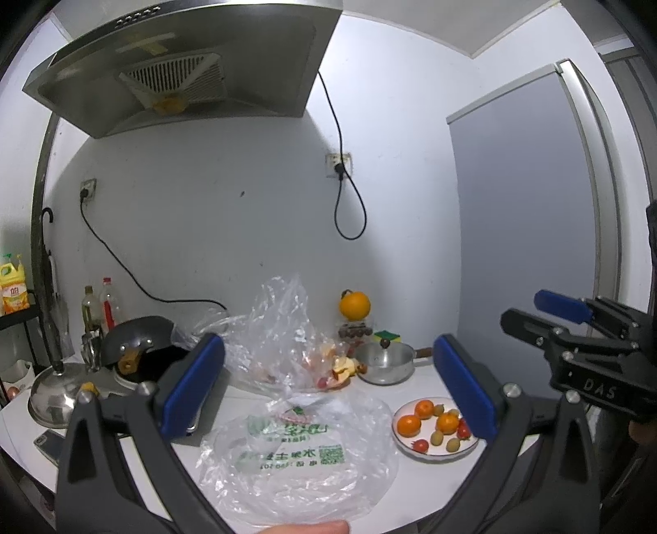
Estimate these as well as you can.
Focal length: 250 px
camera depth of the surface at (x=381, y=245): 89 cm.
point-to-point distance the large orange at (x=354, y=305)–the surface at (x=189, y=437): 57 cm.
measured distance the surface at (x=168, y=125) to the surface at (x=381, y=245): 92 cm.
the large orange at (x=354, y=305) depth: 75 cm.
